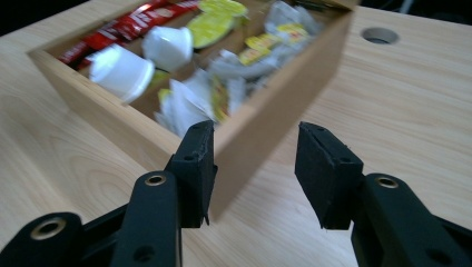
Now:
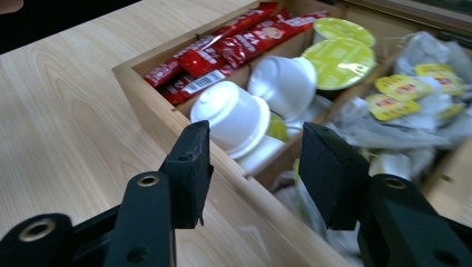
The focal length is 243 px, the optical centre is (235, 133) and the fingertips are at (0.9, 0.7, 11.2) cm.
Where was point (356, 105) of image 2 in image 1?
[223, 55]
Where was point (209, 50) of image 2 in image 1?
[110, 30]
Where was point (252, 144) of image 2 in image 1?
[138, 89]
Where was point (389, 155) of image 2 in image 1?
[232, 80]
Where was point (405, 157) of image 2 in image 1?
[243, 79]
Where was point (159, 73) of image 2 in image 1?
[69, 53]
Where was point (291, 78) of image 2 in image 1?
[170, 41]
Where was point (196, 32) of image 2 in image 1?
[104, 20]
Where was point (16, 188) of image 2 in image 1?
out of view
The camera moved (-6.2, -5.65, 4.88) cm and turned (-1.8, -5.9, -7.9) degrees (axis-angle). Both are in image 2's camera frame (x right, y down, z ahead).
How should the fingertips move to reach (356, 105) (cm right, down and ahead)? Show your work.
Same point in image 1: (223, 55)
Lens distortion: small
Without the rotation = (223, 55) rotated by (1.8, 5.9, 7.9) degrees = (259, 47)
Parallax in x = 259 - 356 = -97 px
Pixels from centre = 259 - 235 = 24 px
Depth = (focal length * move right - pixels from centre * move ahead) / parallax = (243 * (-6.2) - 24 * 4.88) / (-97) = (-1506.6 - 117.12) / (-97) = -1623.72 / (-97) = 16.7 cm
Right of the camera = (x - centre x) * depth / focal length = (356 - 235) * 16.7 / 243 = 8.3 cm
Down from the camera = (y - centre y) * depth / focal length = (105 - 133) * 16.7 / 243 = -1.9 cm
From the fingertips = (right, down, depth) - fingertips = (8.3, -1.9, 16.7) - (0.9, 0.7, 11.2) = (7.4, -2.6, 5.5) cm
Between the fingers? no
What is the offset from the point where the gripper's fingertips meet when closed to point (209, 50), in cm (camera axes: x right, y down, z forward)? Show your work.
Same point in image 1: (110, 30)
Lens distortion: small
Without the rotation = (110, 30) rotated by (1.8, 5.9, 7.9) degrees = (154, 11)
Parallax in x = 154 - 209 = -55 px
Pixels from centre = 154 - 235 = -81 px
Depth = (focal length * move right - pixels from centre * move ahead) / parallax = (243 * (-6.2) - (-81) * 4.88) / (-55) = (-1506.6 - (-395.28)) / (-55) = -1111.32 / (-55) = 20.2 cm
Right of the camera = (x - centre x) * depth / focal length = (209 - 235) * 20.2 / 243 = -2.2 cm
Down from the camera = (y - centre y) * depth / focal length = (50 - 133) * 20.2 / 243 = -6.9 cm
From the fingertips = (right, down, depth) - fingertips = (-2.2, -6.9, 20.2) - (0.9, 0.7, 11.2) = (-3.1, -7.6, 9.0) cm
Between the fingers? no
